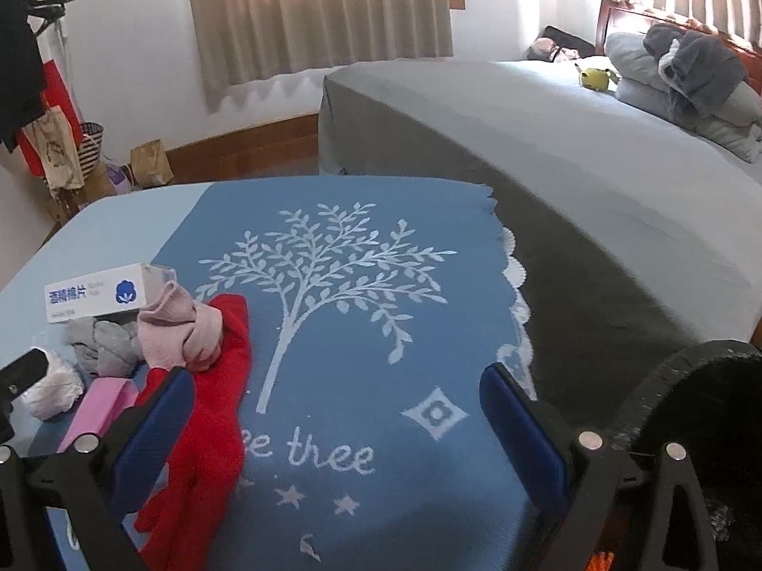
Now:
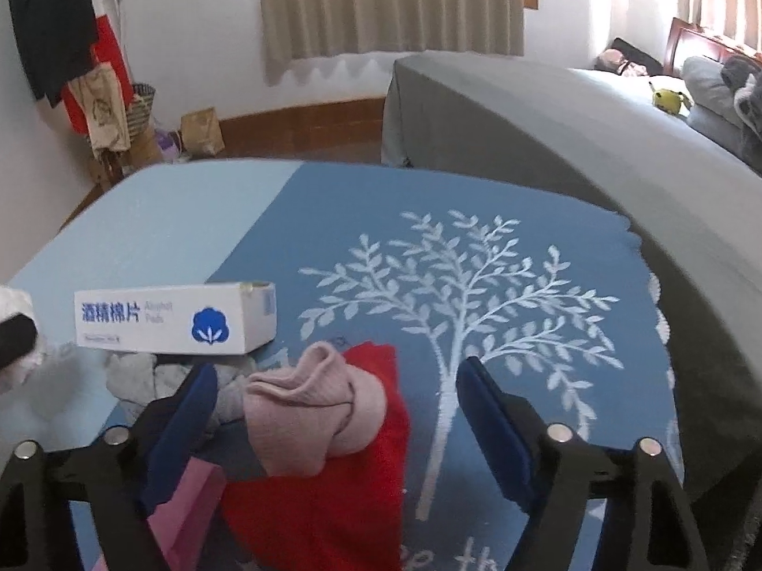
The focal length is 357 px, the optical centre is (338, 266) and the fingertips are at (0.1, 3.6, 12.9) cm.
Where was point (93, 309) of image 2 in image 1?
[57, 294]
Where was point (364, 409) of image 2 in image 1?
[202, 325]
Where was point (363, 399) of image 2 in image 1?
[201, 318]
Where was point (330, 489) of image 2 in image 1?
[195, 390]
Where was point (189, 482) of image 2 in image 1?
[111, 389]
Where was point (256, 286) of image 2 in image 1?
[155, 265]
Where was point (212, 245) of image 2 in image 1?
[142, 253]
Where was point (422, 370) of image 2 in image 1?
[271, 315]
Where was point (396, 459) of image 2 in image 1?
[238, 367]
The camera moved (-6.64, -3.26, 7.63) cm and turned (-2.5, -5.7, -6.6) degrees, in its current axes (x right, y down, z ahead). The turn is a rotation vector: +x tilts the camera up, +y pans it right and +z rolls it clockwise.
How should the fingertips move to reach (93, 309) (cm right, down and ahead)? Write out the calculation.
Same point in image 1: (57, 294)
Lens distortion: too large to triangulate
Depth ~ 14.8 cm
Right of the camera ~ -12.4 cm
Down from the camera ~ 2.2 cm
Offset = (right, down, depth) - fingertips = (-12.4, 2.2, 14.8) - (0.1, 3.6, 12.9) = (-12.5, -1.4, 1.9) cm
Would closing now pinch that exact spot? no
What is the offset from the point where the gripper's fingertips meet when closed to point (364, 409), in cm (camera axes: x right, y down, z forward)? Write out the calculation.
Same point in image 1: (202, 325)
Lens distortion: too large to triangulate
Depth ~ 11.5 cm
Right of the camera ~ 0.9 cm
Down from the camera ~ 4.9 cm
Offset = (right, down, depth) - fingertips = (0.9, 4.9, 11.5) - (0.1, 3.6, 12.9) = (0.8, 1.3, -1.4) cm
Would closing now pinch that exact spot? yes
